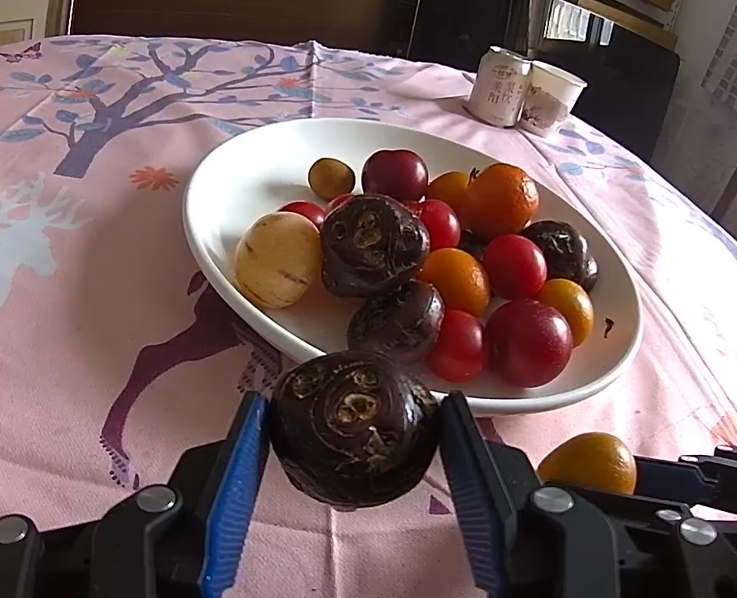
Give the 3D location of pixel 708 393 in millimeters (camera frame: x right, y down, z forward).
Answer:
(210, 60, 254)

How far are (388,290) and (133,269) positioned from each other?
0.13m

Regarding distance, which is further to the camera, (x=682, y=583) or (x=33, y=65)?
(x=33, y=65)

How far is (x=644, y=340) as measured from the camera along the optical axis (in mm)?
285

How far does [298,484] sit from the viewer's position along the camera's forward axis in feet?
0.40

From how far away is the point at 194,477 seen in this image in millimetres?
88

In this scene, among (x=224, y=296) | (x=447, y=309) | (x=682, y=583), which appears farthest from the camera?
(x=447, y=309)

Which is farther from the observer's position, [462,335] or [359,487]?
[462,335]

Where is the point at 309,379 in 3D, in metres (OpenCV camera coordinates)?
(-0.014, 0.020, 0.121)

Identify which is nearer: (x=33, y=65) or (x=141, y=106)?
(x=141, y=106)

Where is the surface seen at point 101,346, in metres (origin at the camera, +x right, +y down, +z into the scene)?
(-0.113, 0.021, 0.191)

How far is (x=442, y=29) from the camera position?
1.14 m

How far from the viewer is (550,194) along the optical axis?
34.1 cm

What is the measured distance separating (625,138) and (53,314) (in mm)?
1689

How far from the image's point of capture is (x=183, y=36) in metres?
1.05

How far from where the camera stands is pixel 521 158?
1.609ft

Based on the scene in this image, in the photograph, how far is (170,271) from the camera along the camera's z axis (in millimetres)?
236

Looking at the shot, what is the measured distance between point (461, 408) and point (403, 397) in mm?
14

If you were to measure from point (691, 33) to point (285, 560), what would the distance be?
6.327ft

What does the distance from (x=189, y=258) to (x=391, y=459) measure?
17.7cm

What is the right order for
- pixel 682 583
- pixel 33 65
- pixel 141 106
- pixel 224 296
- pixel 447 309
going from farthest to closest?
pixel 33 65
pixel 141 106
pixel 447 309
pixel 224 296
pixel 682 583

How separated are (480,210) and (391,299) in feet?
0.32

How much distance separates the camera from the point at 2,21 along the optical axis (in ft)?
2.69
